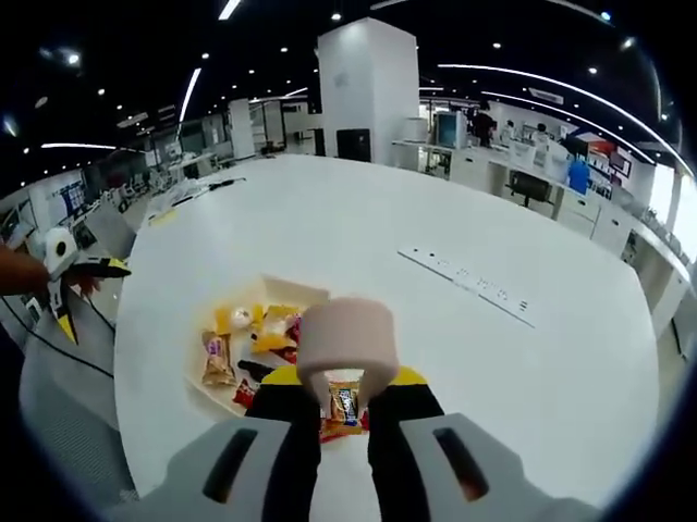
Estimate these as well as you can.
Question: Between pixel (454, 206) and pixel (206, 117), which is at greater depth?
Answer: Pixel (206, 117).

Question: Judging from the image, how far is pixel (430, 306) from pixel (206, 117)?
Answer: Approximately 733 centimeters.

Question: Estimate, in the real 3D scene, the distance from pixel (528, 278) to pixel (308, 150).
Answer: Approximately 639 centimeters.

Question: dist pixel (230, 147) to pixel (506, 185)?
Answer: Approximately 668 centimeters.

Question: Compute the depth of pixel (528, 278) in camera coordinates.
Answer: Approximately 35 centimeters.

Question: What's the distance from my viewpoint to pixel (308, 150)?
Answer: Approximately 574 centimeters.

Question: Is it pixel (230, 147) or pixel (506, 185) that's farther from the camera?
Answer: Pixel (230, 147).

Question: Depth of pixel (430, 306) from the viewer?
Answer: Approximately 32 centimeters.

